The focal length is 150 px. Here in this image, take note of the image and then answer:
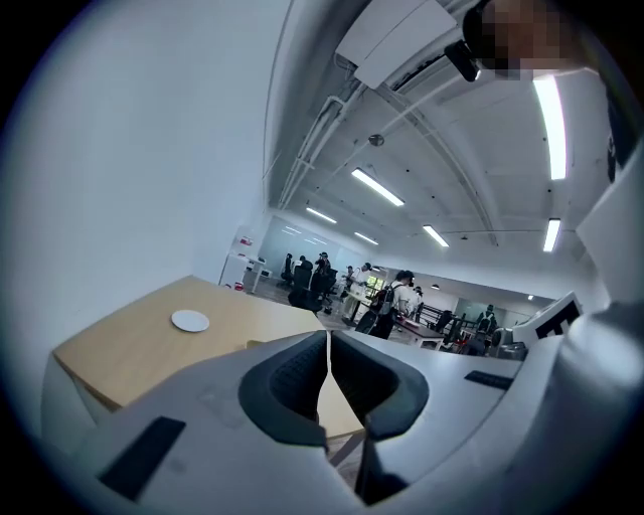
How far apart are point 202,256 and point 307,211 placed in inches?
155.23

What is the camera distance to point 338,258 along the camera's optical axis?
190.10 inches

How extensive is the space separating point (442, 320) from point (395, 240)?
291.5 centimetres

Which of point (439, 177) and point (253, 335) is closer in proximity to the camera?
point (253, 335)

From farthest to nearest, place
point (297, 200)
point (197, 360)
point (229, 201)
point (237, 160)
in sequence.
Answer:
point (297, 200) → point (229, 201) → point (237, 160) → point (197, 360)

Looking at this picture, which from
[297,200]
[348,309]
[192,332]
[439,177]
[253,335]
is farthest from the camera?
[297,200]

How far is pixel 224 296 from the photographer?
0.84 m

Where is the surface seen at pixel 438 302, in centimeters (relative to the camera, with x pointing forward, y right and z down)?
(437.8, 394.5, 156.9)

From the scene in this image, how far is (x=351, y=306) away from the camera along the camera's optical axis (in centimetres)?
390.1

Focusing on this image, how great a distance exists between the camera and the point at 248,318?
2.351 ft

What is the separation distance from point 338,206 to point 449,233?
11.372 ft

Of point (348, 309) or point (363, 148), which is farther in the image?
point (348, 309)

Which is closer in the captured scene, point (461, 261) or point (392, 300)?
point (392, 300)

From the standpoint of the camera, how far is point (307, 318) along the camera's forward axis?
105.0 centimetres

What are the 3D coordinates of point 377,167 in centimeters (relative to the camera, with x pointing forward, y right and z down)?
(273.2, 110.8, -181.9)

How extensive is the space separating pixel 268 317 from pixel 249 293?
2.44 m

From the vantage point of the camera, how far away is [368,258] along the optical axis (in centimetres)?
494.4

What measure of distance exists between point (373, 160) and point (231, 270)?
3119 millimetres

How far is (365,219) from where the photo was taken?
4883 mm

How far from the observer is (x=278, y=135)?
1.60m

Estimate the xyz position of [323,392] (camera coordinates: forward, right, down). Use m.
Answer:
(0.412, 0.001, 0.461)

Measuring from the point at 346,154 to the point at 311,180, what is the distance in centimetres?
176.1

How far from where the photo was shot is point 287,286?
4.72 m
